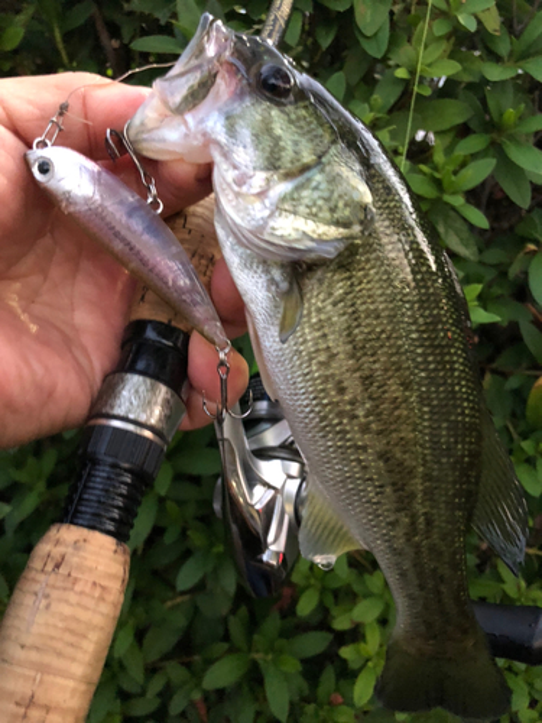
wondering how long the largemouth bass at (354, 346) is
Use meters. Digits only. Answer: 0.217
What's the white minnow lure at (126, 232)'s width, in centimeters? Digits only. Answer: 1.6
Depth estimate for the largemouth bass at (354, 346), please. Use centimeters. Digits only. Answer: 17.4
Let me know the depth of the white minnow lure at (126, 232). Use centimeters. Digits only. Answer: 16.1
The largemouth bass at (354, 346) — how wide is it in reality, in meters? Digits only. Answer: 0.061
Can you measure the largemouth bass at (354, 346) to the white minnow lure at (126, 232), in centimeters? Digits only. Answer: 7.0
